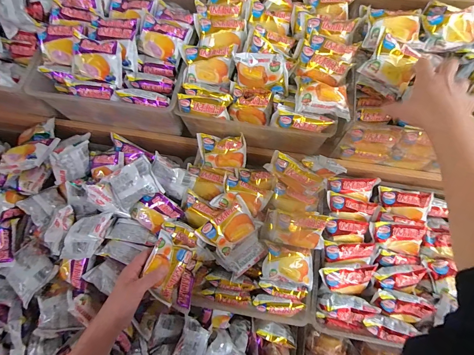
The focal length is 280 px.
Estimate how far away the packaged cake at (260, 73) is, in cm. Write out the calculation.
Edges: (236, 73), (288, 73)
Actual size ~ 9.0 cm
Apparent size = 288 - 236 = 52 px
Distance from the camera = focal length * actual size / apparent size = 280 * 9.0 / 52 = 48.5 cm
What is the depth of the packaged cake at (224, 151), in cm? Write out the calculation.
Edges: (198, 151), (246, 151)
Actual size ~ 9.5 cm
Apparent size = 246 - 198 = 48 px
Distance from the camera = focal length * actual size / apparent size = 280 * 9.5 / 48 = 55.4 cm
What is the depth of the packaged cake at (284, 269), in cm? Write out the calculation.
Edges: (262, 264), (313, 272)
Actual size ~ 9.4 cm
Apparent size = sqrt((313 - 262)**2 + (272 - 264)**2) = 52 px
Distance from the camera = focal length * actual size / apparent size = 280 * 9.4 / 52 = 50.6 cm
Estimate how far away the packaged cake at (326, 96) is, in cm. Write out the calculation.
Edges: (295, 95), (348, 106)
Actual size ~ 9.1 cm
Apparent size = sqrt((348 - 295)**2 + (106 - 95)**2) = 54 px
Distance from the camera = focal length * actual size / apparent size = 280 * 9.1 / 54 = 47.2 cm
